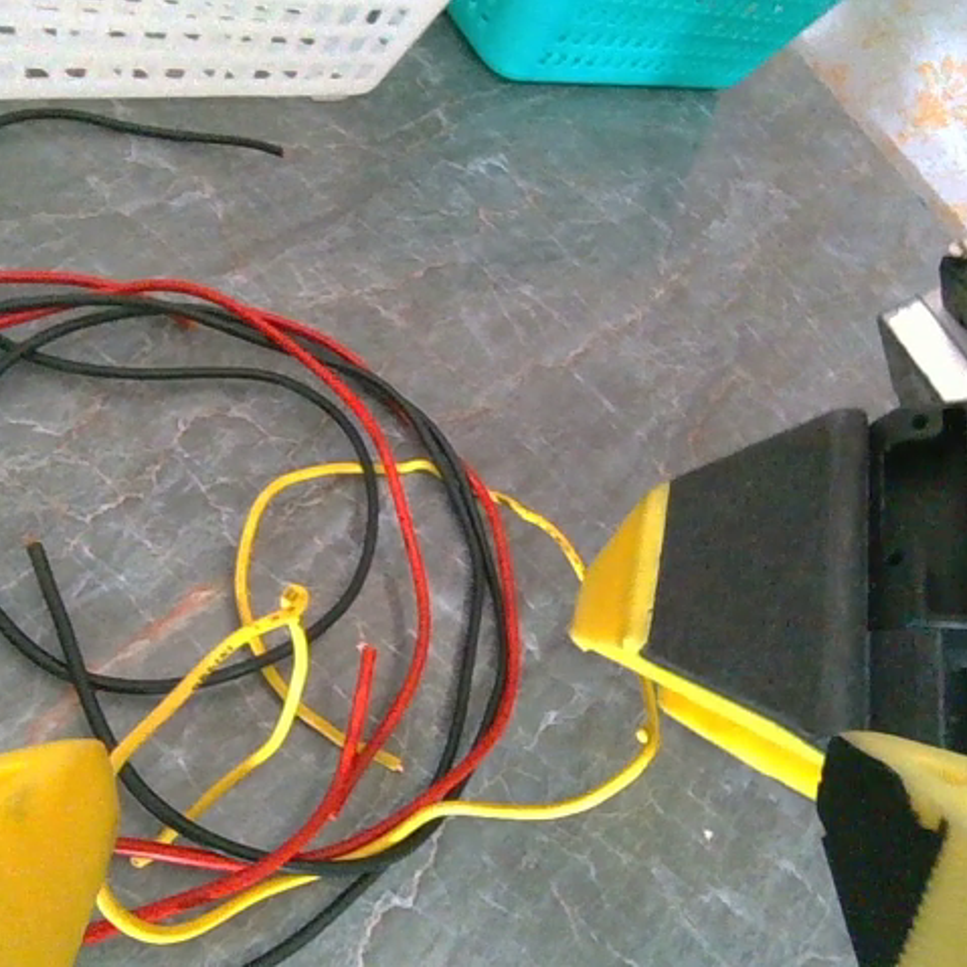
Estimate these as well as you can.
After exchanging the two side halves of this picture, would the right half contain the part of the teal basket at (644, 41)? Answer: no
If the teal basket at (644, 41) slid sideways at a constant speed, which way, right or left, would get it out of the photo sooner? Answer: right
